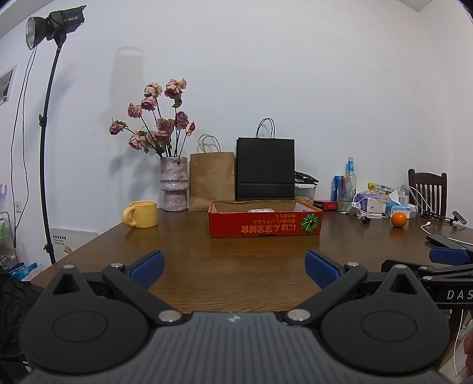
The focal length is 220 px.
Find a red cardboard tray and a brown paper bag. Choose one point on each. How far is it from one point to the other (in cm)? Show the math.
Red cardboard tray: at (260, 226), depth ≈ 60.2 cm
Brown paper bag: at (211, 180), depth ≈ 99.4 cm
Gap in the image plane ≈ 23.5 cm
Depth gap = 99.4 - 60.2 = 39.2 cm
Total distance = √(gap in the image plane² + depth gap²) = √(23.5² + 39.2²) = 45.7 cm
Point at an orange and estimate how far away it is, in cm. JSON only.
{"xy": [398, 219], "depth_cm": 63.9}
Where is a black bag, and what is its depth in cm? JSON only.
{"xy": [265, 168], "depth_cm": 95.1}
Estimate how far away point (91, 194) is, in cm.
104.4
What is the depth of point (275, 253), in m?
0.493
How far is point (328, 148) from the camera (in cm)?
105.7
